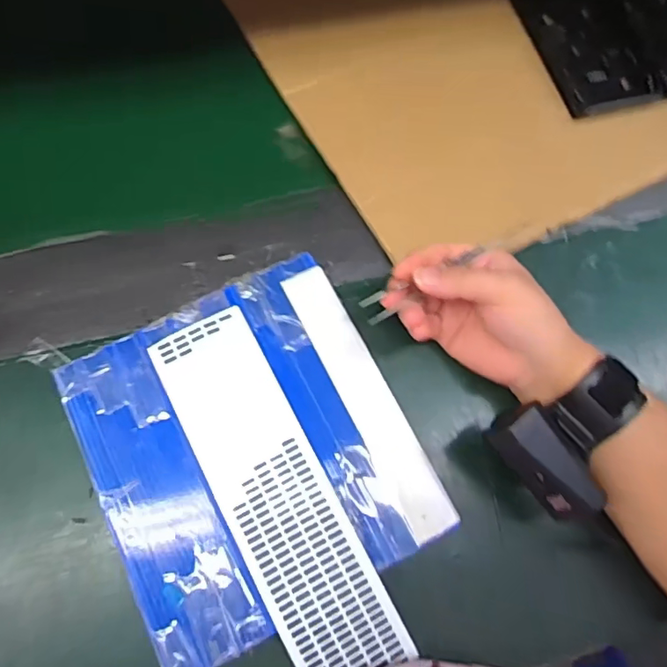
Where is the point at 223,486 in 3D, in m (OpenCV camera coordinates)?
(-0.068, 0.094, 0.337)

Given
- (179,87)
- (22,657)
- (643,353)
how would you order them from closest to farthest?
1. (22,657)
2. (643,353)
3. (179,87)

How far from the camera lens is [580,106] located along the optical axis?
44.1cm

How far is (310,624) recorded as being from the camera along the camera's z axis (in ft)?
1.052

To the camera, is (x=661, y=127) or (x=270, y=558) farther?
(x=661, y=127)

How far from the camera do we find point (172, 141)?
0.670 meters

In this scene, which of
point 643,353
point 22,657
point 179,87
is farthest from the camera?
point 179,87

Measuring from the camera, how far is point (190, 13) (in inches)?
24.18

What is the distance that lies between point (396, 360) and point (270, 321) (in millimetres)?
92

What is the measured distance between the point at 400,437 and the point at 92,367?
20.6cm

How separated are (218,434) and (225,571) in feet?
0.263

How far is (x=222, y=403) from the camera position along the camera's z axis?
1.155 feet

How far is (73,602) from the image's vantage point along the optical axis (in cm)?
32.1

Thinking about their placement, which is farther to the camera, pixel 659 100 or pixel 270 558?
pixel 659 100

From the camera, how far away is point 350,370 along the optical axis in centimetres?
36.8

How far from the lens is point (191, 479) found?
1.113 ft

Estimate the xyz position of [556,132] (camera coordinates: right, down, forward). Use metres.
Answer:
(0.183, -0.165, 0.450)

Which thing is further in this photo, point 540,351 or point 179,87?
point 179,87

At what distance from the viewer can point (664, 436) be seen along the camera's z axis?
0.313 metres

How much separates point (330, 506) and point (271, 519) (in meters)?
0.037

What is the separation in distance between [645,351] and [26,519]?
1.425ft

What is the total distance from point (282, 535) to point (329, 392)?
0.092 metres

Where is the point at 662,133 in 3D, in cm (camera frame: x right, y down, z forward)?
(25.9, -15.8, 43.4)
